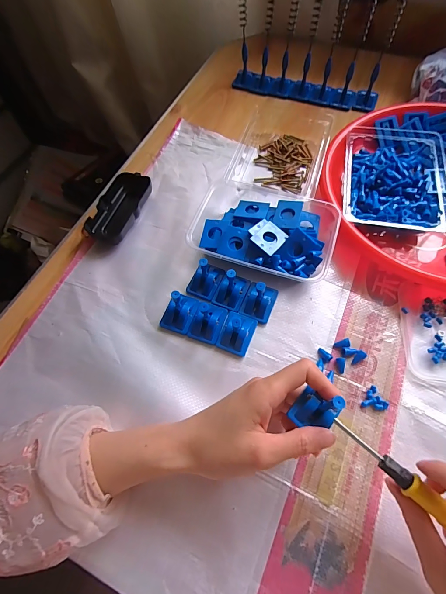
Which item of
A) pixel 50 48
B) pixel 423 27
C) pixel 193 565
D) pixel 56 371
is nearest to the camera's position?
pixel 193 565

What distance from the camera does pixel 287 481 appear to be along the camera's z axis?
28.4 cm

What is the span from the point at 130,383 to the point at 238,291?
0.15 m

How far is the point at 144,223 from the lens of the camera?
0.42 m

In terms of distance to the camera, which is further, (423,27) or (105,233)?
(423,27)

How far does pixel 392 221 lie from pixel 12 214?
44.06 inches

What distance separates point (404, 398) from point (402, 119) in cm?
39.7

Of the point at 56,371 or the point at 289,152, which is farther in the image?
the point at 289,152

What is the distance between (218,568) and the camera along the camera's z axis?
0.26 metres

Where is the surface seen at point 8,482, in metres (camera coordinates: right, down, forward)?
(-0.157, 0.135, 0.229)

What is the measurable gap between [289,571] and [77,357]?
0.28 meters

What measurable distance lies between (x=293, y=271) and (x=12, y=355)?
0.34 metres

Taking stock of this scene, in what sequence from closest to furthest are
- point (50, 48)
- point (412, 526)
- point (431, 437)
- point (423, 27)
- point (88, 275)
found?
point (412, 526)
point (431, 437)
point (88, 275)
point (423, 27)
point (50, 48)

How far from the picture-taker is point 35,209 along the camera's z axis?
3.473 ft

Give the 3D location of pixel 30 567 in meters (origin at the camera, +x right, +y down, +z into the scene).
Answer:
(-0.139, 0.196, 0.228)

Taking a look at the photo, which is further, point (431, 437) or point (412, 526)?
point (431, 437)

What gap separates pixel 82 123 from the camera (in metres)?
1.02

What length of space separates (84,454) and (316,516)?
8.00 inches

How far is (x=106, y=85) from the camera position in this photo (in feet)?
2.46

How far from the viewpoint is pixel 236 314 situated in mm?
353

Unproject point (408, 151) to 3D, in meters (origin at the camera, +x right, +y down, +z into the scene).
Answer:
(0.265, -0.209, 0.440)

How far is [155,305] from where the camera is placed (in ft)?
1.22

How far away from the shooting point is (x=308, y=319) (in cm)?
35.2
